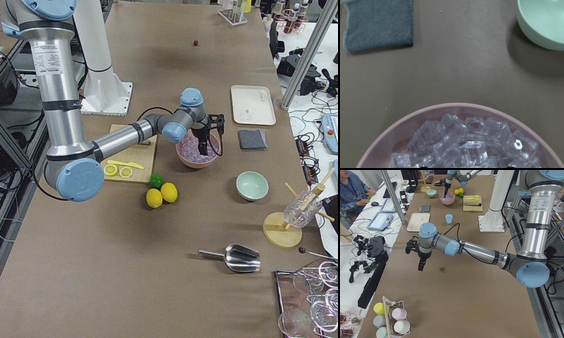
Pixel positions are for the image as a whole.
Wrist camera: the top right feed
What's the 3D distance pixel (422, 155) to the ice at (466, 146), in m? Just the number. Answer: 0.049
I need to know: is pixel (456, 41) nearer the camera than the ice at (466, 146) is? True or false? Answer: false
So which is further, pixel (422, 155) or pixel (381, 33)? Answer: pixel (381, 33)
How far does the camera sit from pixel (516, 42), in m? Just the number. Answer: 0.271
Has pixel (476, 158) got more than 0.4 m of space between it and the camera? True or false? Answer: false
